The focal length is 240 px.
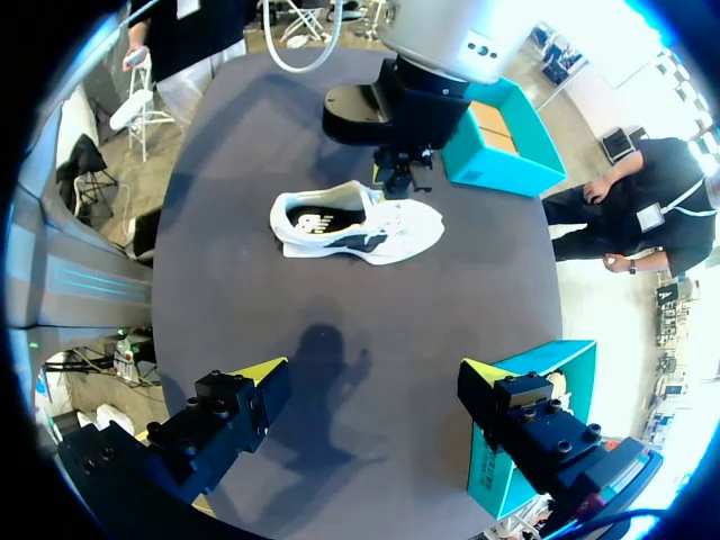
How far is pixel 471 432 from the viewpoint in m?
0.406

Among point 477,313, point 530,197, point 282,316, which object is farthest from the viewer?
point 530,197

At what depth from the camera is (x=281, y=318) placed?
0.371 m

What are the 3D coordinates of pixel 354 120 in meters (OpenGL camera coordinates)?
(-0.016, 0.118, -0.151)

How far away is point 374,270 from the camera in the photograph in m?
0.417

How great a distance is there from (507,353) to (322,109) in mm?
709

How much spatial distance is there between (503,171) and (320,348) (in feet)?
1.673

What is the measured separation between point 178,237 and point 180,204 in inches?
3.03

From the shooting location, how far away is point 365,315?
40.2 cm

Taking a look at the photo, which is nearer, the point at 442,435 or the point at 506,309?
the point at 442,435

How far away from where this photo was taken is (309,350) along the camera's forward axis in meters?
0.373

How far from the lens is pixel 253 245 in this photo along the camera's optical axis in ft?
1.241

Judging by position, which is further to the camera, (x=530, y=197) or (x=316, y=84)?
(x=530, y=197)

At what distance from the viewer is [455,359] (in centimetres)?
42.3

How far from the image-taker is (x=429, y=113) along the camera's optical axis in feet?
0.488

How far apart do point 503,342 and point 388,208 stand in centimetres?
37.4

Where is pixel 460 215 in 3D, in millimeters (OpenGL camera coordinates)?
(182, 131, -475)
